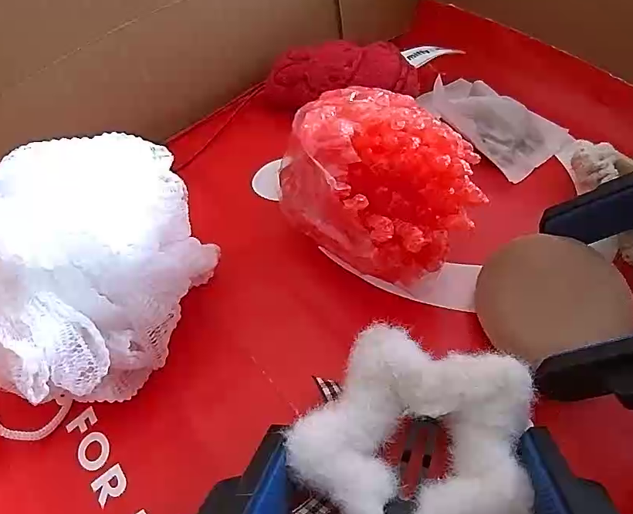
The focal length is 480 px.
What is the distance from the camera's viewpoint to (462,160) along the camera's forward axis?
12.2 centimetres

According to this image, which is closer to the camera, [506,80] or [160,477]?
[160,477]

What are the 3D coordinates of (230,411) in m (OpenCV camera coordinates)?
(-0.026, 0.044, 0.133)

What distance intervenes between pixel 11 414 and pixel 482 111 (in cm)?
22.2

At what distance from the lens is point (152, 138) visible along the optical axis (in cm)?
23.1

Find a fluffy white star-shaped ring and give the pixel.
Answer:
(411, 476)

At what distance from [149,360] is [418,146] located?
0.10 m

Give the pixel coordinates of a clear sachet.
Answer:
(499,129)

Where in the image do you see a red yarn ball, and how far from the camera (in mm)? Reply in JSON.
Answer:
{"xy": [341, 67], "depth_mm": 208}

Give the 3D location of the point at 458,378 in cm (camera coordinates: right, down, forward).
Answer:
(3.4, 2.9, 10.9)

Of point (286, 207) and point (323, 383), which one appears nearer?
point (323, 383)

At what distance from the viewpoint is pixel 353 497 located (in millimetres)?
98

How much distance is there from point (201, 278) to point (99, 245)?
0.162 ft

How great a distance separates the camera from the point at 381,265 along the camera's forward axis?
0.418 feet

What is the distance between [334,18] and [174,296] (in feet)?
0.62

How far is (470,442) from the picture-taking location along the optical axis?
0.337 ft

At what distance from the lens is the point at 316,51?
8.59 inches

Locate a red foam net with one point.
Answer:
[387, 191]

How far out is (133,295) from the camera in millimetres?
125

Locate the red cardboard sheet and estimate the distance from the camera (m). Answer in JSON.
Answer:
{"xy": [25, 503], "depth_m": 0.116}

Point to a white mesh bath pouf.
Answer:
(79,264)

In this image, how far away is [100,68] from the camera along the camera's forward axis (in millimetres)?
192
